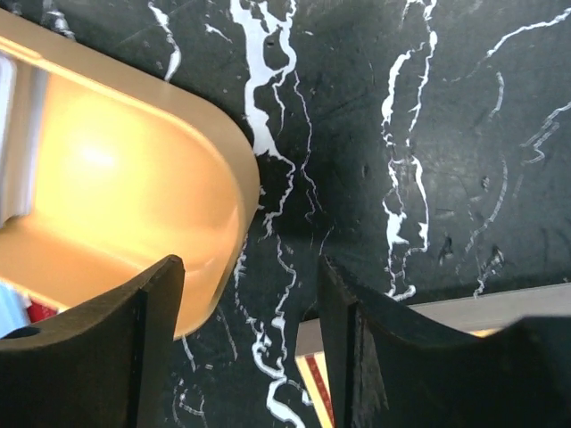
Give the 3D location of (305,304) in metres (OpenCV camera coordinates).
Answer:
(0.010, 0.046, 0.198)

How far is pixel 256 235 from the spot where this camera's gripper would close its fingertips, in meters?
0.04

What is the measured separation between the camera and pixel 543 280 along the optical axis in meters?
0.18

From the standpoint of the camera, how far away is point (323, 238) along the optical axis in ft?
0.59

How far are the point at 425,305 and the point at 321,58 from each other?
12.2 centimetres

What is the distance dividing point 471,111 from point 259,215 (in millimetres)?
97

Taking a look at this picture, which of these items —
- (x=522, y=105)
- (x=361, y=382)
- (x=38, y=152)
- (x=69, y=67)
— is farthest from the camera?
(x=38, y=152)

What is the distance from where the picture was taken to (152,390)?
0.10 metres

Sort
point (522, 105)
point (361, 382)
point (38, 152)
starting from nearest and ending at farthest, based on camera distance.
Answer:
point (361, 382)
point (522, 105)
point (38, 152)

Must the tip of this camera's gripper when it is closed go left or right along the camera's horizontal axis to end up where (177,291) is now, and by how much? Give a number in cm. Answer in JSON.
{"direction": "left", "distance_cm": 2.3}

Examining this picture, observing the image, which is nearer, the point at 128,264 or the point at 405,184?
the point at 405,184

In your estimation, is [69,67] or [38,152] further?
[38,152]

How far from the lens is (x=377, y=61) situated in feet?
0.48

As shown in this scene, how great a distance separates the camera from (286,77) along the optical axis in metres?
0.15

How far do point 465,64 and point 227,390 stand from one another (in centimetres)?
21.2

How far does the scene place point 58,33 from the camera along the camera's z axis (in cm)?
15.5

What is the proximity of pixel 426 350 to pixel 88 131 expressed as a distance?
0.17m

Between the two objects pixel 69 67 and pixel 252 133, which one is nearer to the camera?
pixel 69 67

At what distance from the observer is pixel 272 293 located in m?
0.20

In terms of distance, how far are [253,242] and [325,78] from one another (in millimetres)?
81

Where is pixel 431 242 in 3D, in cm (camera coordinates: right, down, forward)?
(6.5, 1.3, 17.4)

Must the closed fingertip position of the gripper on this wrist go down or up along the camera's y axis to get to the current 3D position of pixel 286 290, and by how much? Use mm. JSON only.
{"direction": "down", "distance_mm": 19}

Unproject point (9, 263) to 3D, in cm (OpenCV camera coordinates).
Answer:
(-12.4, 2.2, 16.6)

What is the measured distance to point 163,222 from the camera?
0.18 metres

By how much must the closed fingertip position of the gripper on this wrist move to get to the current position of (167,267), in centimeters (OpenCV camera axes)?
(-2.3, -0.2, -2.6)

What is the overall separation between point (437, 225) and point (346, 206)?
4.0 cm

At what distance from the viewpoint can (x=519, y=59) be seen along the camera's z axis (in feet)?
0.46
